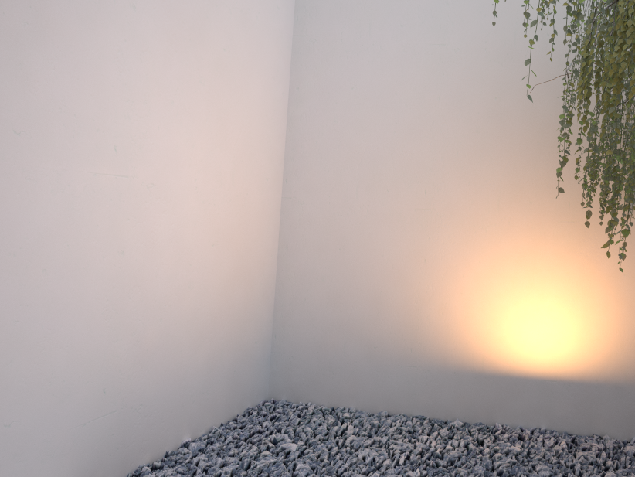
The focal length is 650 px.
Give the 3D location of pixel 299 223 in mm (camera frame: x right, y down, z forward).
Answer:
(-95, -79, 3844)

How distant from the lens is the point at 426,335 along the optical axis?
3571 mm

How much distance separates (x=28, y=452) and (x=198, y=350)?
3.08 ft

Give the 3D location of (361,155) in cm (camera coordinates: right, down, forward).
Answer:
(23, -45, 371)

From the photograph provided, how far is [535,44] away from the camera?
3.35m

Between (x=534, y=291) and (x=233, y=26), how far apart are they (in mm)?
1943

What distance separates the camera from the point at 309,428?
3.35 meters

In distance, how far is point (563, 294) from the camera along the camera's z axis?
3285mm

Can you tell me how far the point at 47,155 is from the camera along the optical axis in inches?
93.6

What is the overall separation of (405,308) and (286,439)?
3.01 ft

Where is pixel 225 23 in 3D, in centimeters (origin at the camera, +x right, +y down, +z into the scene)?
(-39, -95, 324)

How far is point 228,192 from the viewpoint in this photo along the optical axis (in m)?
3.36

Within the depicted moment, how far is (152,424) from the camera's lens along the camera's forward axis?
116 inches

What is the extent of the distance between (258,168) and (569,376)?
1986 millimetres

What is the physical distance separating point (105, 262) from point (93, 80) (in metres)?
0.62

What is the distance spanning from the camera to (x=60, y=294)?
246 centimetres

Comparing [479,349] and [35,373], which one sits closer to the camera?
[35,373]

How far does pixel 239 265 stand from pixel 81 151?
1.16 metres

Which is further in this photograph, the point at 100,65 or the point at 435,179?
the point at 435,179

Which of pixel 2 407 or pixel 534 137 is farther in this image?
pixel 534 137

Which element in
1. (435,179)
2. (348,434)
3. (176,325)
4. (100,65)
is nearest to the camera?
(100,65)

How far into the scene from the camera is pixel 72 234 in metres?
2.49

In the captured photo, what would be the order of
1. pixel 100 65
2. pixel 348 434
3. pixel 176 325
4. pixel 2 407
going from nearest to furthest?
pixel 2 407 → pixel 100 65 → pixel 176 325 → pixel 348 434
